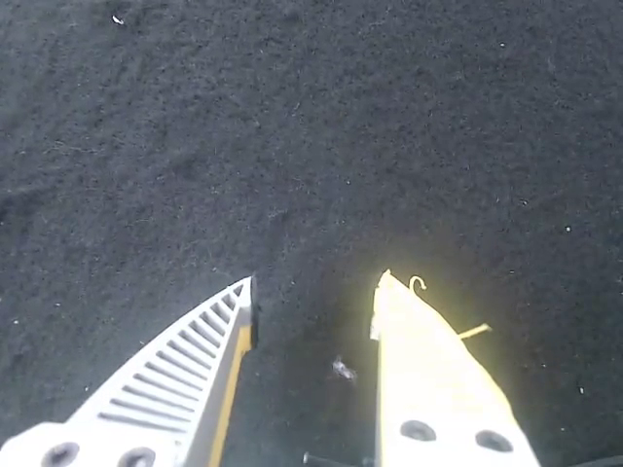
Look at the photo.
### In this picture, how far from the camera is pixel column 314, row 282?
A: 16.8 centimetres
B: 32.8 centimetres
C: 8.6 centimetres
A

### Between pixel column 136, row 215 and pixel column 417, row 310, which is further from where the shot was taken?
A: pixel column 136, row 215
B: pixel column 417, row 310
A

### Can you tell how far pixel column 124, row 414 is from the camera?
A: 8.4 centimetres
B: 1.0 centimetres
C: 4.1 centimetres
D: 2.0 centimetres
A

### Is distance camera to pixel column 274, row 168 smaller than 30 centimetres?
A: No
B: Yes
B

